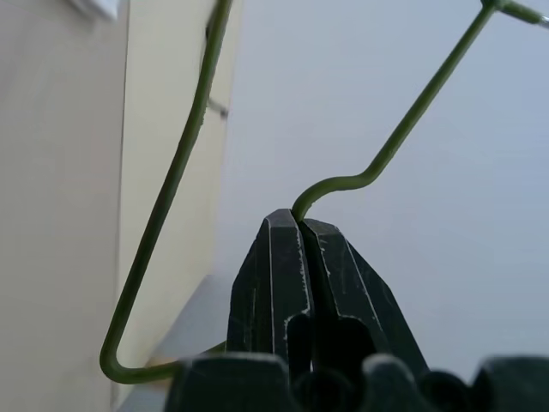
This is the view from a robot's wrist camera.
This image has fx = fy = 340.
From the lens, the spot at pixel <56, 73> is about 8.2 in away.
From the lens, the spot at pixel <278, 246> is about 2.8 in away.
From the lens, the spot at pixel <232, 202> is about 26.3 in away.
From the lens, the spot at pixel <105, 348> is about 3.4 in away.
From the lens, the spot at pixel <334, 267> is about 2.7 in away.
